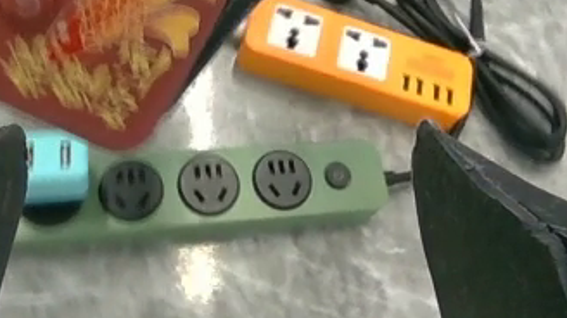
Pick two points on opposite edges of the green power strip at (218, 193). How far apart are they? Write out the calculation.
Real size ≈ 18.0 cm
Opposite edges: (85, 200), (385, 185)
Size in pixels = sqrt((385 - 85)^2 + (200 - 185)^2) = 300 px
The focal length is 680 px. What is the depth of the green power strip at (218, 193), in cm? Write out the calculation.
Depth = focal length * real size / size in pixels = 680 * 18.0 / 300 = 40.8 cm
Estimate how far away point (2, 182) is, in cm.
13.7
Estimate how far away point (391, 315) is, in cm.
41.2
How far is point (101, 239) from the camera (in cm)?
38.3
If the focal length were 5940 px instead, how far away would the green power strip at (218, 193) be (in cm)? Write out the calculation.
Depth = focal length * real size / size in pixels = 5940 * 18.0 / 300 = 356.4 cm
